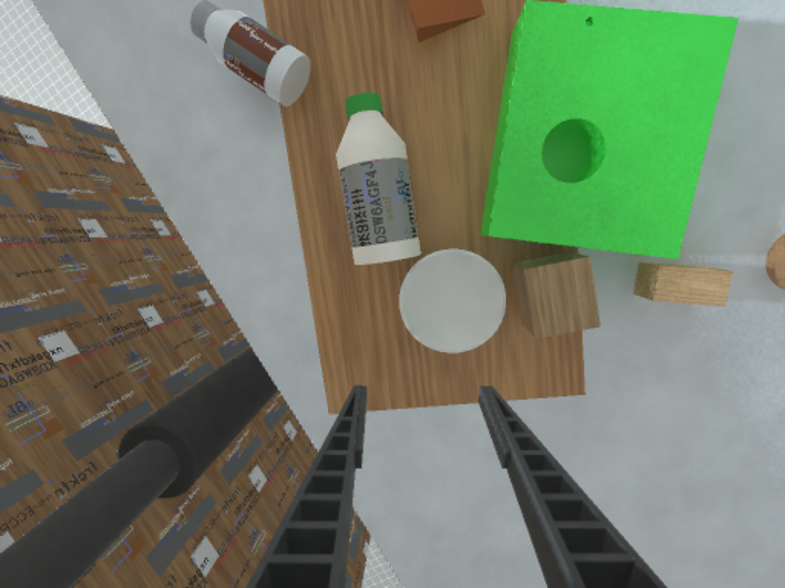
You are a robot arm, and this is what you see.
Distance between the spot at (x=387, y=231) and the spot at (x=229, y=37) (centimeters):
20.1 centimetres
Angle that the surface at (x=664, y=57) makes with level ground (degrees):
0°
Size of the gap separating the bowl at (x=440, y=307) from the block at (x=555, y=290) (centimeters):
1.2 centimetres
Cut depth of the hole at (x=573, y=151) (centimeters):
3.3 centimetres
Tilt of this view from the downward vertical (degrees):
11°
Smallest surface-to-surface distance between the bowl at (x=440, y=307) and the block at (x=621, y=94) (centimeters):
1.7 centimetres
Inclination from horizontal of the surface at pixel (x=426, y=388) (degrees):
0°
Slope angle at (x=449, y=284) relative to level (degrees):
0°
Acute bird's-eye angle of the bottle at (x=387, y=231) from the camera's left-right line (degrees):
81°
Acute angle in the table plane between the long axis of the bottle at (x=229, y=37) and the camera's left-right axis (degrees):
33°
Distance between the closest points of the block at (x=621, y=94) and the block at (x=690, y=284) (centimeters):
0.7 centimetres
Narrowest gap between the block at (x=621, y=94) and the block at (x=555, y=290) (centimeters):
0.6 centimetres
